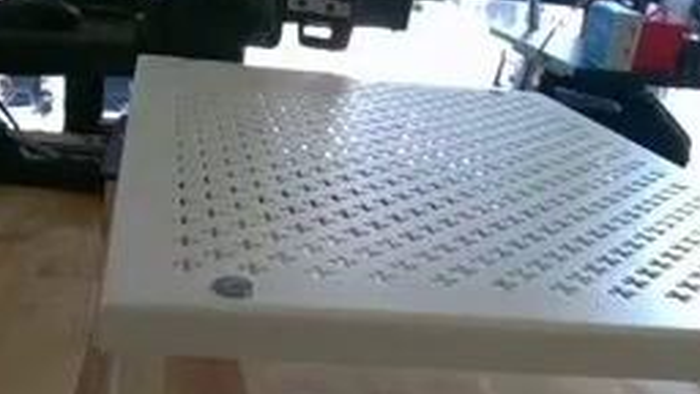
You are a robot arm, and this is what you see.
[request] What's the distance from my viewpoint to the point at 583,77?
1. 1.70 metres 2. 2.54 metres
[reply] 2
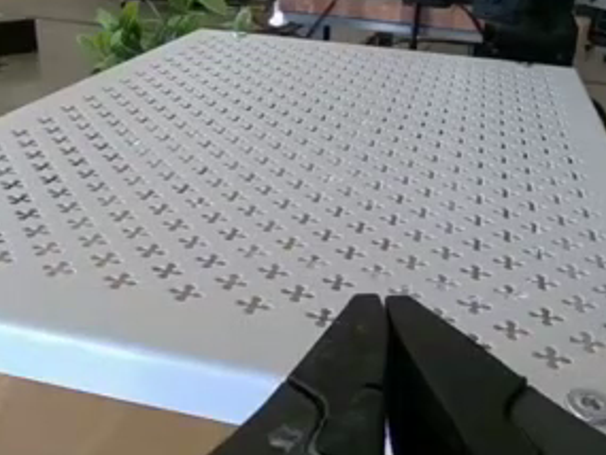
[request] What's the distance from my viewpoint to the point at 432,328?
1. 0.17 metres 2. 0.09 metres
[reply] 2
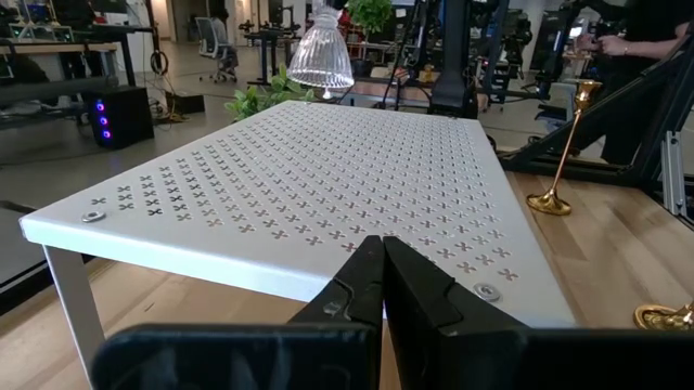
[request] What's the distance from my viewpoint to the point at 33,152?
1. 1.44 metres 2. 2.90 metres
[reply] 2
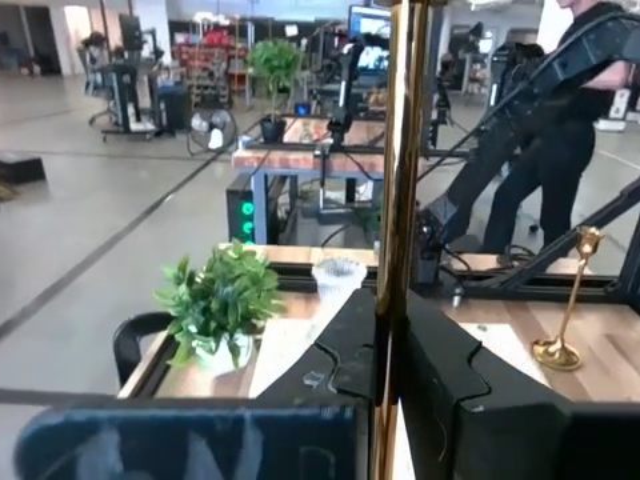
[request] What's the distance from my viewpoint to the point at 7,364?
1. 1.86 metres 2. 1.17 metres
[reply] 1
